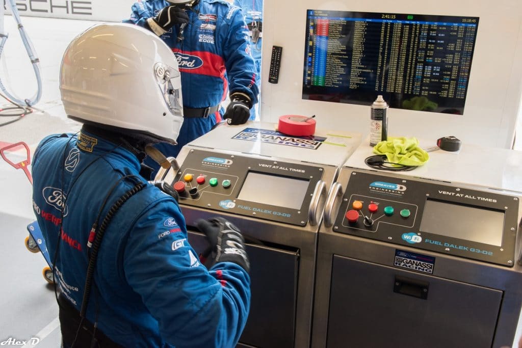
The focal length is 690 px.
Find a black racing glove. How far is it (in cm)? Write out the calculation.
Position in the image: (225, 241)
Endpoints: (202, 219), (249, 270)
Size in the image = sqrt((249 - 202)^2 + (270 - 219)^2) = 69 px
Real size ≈ 19.9 cm
Depth = focal length * real size / size in the image = 690 * 19.9 / 69 = 199.0 cm
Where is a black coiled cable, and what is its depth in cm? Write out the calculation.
Position in the image: (99, 243)
Endpoints: (80, 317), (139, 182)
Size in the image = sqrt((139 - 80)^2 + (317 - 182)^2) = 147 px
Real size ≈ 36.1 cm
Depth = focal length * real size / size in the image = 690 * 36.1 / 147 = 169.4 cm
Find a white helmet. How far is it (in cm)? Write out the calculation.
Position in the image: (123, 80)
Endpoints: (65, 50), (182, 113)
Size in the image = sqrt((182 - 65)^2 + (113 - 50)^2) = 133 px
Real size ≈ 34.0 cm
Depth = focal length * real size / size in the image = 690 * 34.0 / 133 = 176.4 cm
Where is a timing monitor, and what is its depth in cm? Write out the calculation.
Position in the image: (389, 59)
Endpoints: (304, 55), (470, 62)
Size in the image = sqrt((470 - 304)^2 + (62 - 55)^2) = 166 px
Real size ≈ 68.2 cm
Depth = focal length * real size / size in the image = 690 * 68.2 / 166 = 283.5 cm
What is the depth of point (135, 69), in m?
1.747
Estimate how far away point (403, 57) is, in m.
2.804
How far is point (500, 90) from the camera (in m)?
2.693
